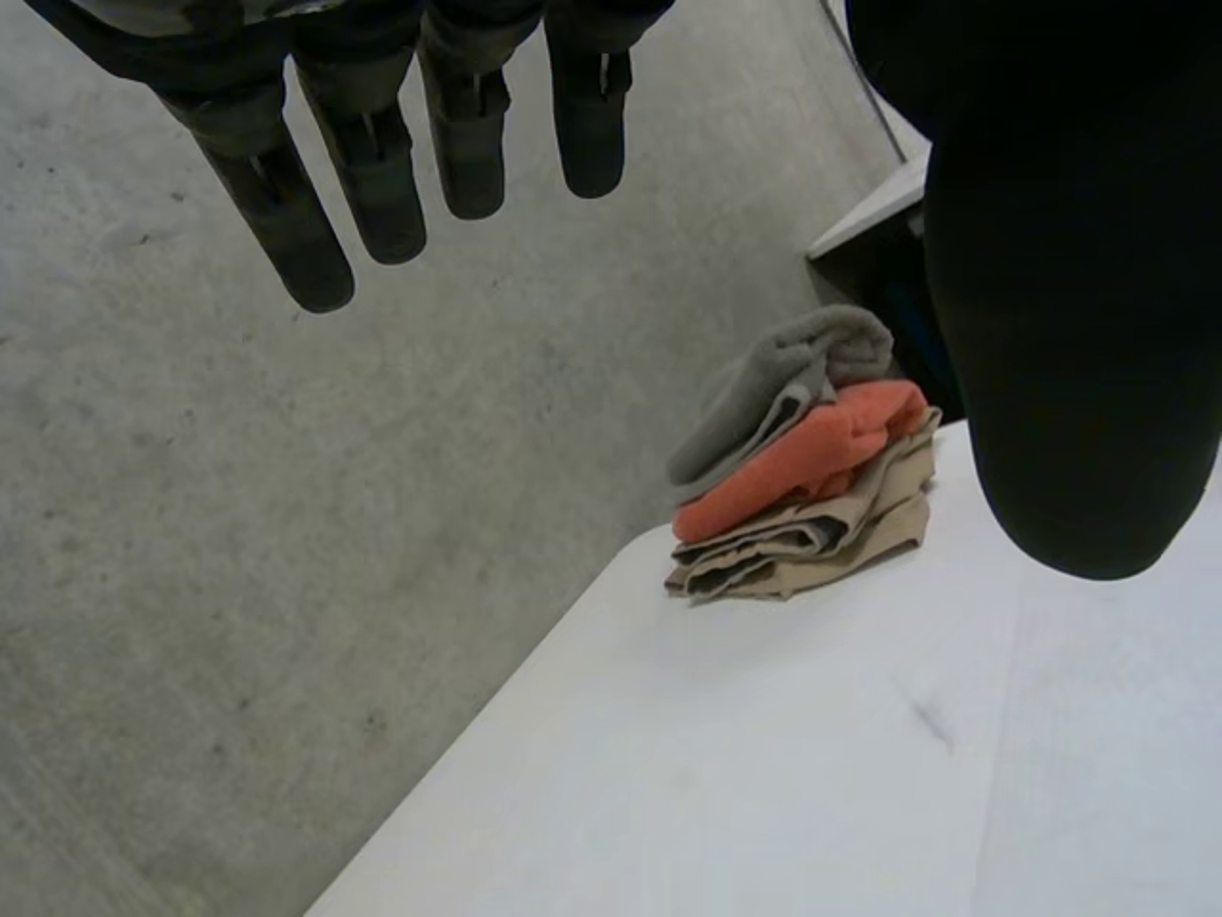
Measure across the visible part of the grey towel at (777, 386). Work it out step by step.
True size ~ 22.1 cm
Edges: (673, 455), (877, 321)
Apparent size = sqrt((877 - 673)**2 + (455 - 321)**2) = 244 px
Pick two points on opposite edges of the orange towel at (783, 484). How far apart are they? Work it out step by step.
True size ~ 21.5 cm
Edges: (712, 538), (913, 387)
Apparent size = sqrt((913 - 712)**2 + (538 - 387)**2) = 251 px
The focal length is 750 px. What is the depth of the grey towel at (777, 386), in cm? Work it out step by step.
Distance = focal length * true size / apparent size = 750 * 22.1 / 244 = 67.9 cm
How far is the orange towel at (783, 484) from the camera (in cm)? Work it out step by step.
Distance = focal length * true size / apparent size = 750 * 21.5 / 251 = 64.2 cm
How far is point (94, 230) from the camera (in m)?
0.66
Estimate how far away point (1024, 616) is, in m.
0.43
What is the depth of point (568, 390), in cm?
103.7
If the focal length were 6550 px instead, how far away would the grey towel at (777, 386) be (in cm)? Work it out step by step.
Distance = focal length * true size / apparent size = 6550 * 22.1 / 244 = 593.3 cm
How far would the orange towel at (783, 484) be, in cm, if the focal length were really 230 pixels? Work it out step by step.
Distance = focal length * true size / apparent size = 230 * 21.5 / 251 = 19.7 cm
